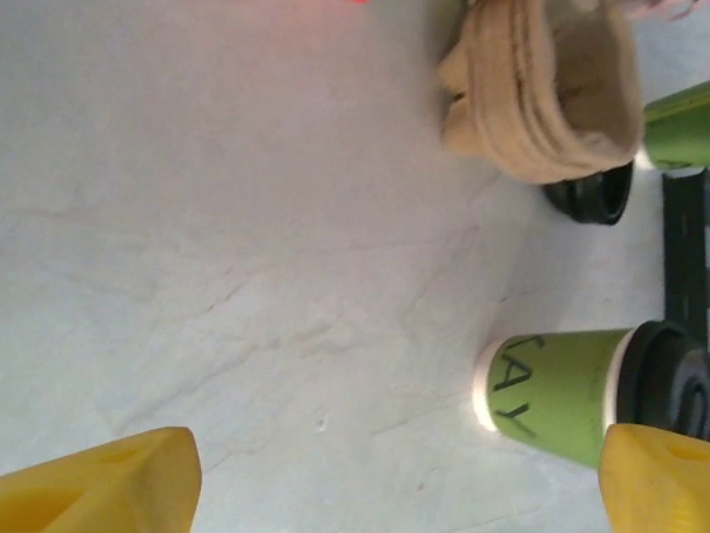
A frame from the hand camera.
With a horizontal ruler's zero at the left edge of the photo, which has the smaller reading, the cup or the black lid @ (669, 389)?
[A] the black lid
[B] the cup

B

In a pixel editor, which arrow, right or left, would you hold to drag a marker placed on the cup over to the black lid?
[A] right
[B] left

A

